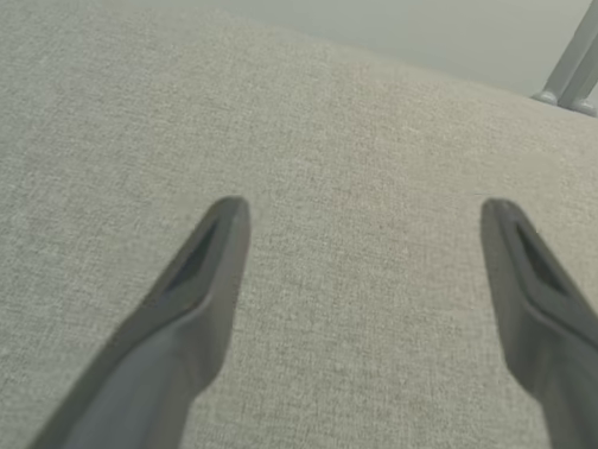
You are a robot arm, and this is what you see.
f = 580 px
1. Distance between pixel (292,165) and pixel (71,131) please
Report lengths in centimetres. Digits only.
11.2
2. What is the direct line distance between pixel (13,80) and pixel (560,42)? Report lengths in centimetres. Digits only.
66.1
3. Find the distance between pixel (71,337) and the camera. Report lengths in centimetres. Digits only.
21.8
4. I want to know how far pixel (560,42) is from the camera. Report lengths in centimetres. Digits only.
71.8
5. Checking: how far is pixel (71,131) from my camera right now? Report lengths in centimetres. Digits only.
29.5
